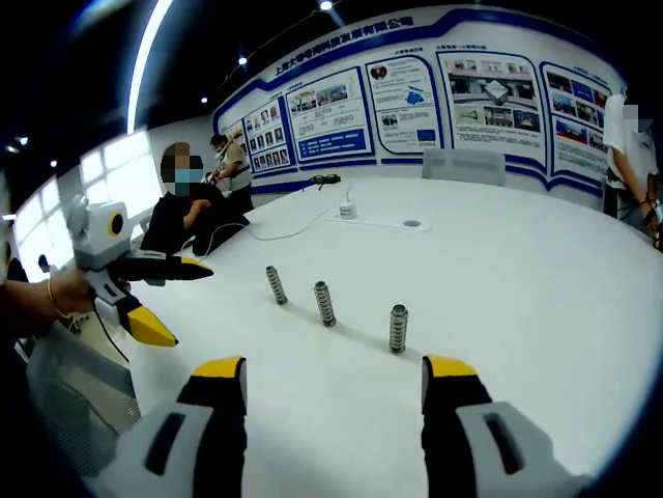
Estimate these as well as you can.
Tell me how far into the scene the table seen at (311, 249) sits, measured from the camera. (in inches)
The table seen at (311, 249) is at a depth of 17 inches.
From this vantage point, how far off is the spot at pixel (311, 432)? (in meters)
Seen from the camera, the spot at pixel (311, 432) lies at a depth of 0.14 meters.
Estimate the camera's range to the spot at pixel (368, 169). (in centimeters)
From where the picture was taken, the spot at pixel (368, 169) is about 233 centimeters away.
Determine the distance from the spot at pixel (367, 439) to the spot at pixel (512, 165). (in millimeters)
A straight line from the spot at pixel (367, 439) to the spot at pixel (512, 165) would be 2208 millimeters long.
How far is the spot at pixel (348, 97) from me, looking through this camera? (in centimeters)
The distance from the camera to the spot at pixel (348, 97) is 194 centimeters.
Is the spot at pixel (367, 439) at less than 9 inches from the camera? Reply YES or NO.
YES
